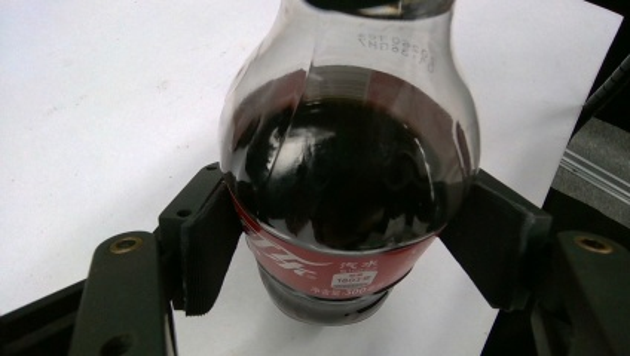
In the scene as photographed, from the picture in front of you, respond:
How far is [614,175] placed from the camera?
101.4 cm

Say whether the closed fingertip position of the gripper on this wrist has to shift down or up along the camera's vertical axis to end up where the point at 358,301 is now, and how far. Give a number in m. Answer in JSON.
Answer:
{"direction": "down", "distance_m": 0.035}

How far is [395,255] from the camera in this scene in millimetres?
75

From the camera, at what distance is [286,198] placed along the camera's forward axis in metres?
0.069

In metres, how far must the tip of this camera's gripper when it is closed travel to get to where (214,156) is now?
0.137

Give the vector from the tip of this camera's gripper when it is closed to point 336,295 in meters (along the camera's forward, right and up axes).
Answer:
(-0.022, -0.004, -0.031)

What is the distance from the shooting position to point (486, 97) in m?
0.272

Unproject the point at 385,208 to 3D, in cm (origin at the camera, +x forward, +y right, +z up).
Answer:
(6.8, 1.5, -0.6)

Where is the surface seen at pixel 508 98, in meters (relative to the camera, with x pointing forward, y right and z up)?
(0.273, 0.165, 0.068)

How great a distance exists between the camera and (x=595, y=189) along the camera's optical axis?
984 mm

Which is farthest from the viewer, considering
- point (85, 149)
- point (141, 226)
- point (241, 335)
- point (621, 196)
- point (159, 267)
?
point (621, 196)

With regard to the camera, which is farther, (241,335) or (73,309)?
(241,335)

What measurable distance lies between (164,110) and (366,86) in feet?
0.713

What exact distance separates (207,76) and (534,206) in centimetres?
24.8

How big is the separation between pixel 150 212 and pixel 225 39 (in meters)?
0.171

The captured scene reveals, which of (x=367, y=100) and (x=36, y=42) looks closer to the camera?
(x=367, y=100)

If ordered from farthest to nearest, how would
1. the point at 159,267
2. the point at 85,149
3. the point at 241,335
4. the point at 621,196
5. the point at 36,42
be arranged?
the point at 621,196 → the point at 36,42 → the point at 85,149 → the point at 241,335 → the point at 159,267

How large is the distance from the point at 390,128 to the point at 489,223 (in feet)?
0.139

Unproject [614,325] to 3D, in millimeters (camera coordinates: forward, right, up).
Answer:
(49, 45, -22)

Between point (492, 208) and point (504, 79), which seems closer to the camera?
point (492, 208)

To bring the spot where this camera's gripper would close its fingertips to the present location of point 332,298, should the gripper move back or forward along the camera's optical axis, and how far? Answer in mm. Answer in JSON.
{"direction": "back", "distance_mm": 19}

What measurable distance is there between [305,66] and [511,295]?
0.240ft

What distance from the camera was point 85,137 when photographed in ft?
0.732

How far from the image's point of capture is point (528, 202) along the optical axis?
0.263ft

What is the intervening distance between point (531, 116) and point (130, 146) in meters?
0.310

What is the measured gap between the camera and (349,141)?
0.065 m

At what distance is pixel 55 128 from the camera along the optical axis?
225 mm
